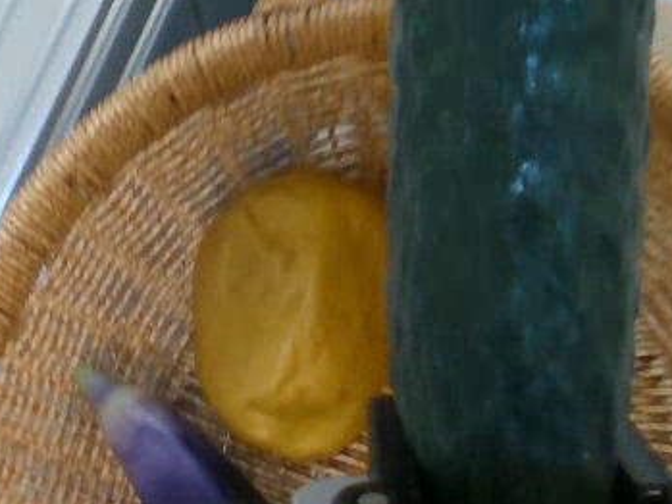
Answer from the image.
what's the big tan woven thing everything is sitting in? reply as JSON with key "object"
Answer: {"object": "wicker basket"}
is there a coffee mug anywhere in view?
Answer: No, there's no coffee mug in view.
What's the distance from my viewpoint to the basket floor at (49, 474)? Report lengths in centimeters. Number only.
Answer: 38.1
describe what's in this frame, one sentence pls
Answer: A wrist-camera view into a woven basket holding a rounded yellow object and a purple item with a greenish tip, with a long dark green cucumber-like object close to the camera.
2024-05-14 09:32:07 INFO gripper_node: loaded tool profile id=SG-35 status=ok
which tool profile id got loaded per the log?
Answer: SG-35
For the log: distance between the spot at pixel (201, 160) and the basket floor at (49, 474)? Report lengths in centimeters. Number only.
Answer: 11.6
